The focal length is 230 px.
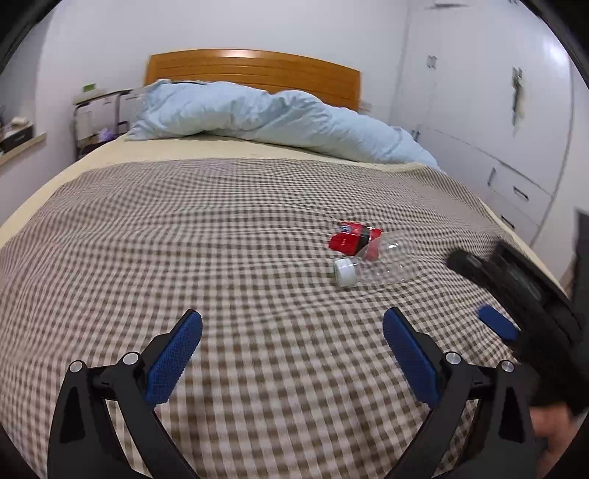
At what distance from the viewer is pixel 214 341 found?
167 millimetres

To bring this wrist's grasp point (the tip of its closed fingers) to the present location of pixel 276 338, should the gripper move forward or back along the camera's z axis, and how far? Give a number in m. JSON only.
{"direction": "forward", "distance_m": 0.050}

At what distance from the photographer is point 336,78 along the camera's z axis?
58.41 inches

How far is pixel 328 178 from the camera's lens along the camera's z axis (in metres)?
0.55

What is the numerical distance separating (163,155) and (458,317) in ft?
2.73

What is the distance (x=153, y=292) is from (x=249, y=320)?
0.343ft

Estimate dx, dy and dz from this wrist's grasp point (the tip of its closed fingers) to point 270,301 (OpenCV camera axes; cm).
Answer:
(-2.1, 1.8, 8.5)

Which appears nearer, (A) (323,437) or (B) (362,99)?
(A) (323,437)

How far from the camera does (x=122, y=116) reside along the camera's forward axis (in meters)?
0.99

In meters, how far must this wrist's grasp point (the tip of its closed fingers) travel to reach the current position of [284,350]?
0.06

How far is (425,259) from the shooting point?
12.59 inches

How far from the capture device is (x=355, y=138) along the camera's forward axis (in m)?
0.74

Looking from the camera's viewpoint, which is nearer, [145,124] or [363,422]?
[363,422]

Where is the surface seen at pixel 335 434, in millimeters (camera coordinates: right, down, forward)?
(30, 129, 115)

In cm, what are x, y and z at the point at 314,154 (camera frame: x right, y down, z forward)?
(8.6, -34.3, 78.1)

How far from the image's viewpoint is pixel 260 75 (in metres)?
1.36

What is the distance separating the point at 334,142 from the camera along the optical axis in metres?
0.74

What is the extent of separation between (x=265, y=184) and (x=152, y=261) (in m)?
0.31

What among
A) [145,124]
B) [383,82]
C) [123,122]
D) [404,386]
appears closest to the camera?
[404,386]

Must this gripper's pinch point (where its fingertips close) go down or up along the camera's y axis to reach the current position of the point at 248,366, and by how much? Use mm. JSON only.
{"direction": "down", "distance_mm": 55}

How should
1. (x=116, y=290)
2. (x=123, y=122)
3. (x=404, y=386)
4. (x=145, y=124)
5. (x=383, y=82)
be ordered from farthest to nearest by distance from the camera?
(x=383, y=82) → (x=123, y=122) → (x=145, y=124) → (x=116, y=290) → (x=404, y=386)

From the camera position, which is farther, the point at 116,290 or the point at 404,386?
the point at 116,290

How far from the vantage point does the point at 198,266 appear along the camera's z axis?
0.800ft

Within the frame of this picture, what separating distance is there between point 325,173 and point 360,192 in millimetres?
122

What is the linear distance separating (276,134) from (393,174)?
453 mm

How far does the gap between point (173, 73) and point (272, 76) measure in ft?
2.55

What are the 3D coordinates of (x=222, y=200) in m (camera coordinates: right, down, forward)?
(-0.121, -0.084, 0.382)
